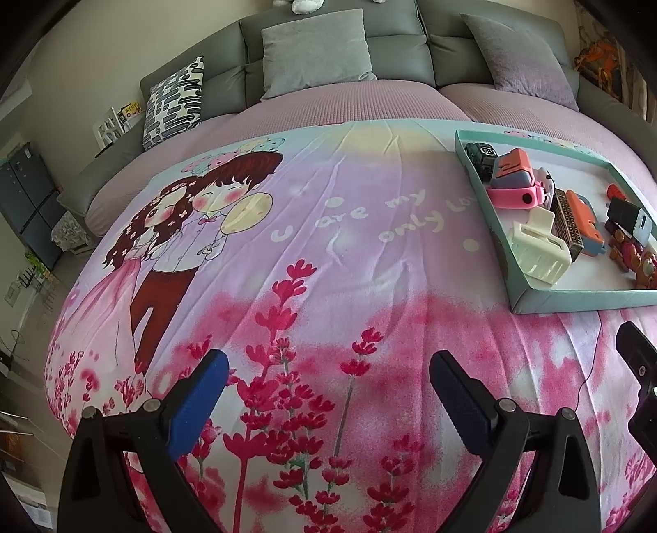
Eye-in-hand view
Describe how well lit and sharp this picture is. The scene is evenly lit and mostly sharp, with the nearest dark gripper parts at the edges a little soft.
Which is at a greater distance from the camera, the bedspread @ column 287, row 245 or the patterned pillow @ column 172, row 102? Probably the patterned pillow.
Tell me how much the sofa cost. The photo can't show what the sofa cost, so I can't tell.
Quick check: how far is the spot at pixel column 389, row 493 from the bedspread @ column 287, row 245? Roughly 195 millimeters.
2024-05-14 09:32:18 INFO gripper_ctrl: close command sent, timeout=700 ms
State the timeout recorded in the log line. 700 ms
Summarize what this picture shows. A table covered with a pink and lilac cloth printed with a cartoon couple and flowers holds a tray of small toys and other items, with a sofa and cushions behind it and dark gripper parts in the foreground.
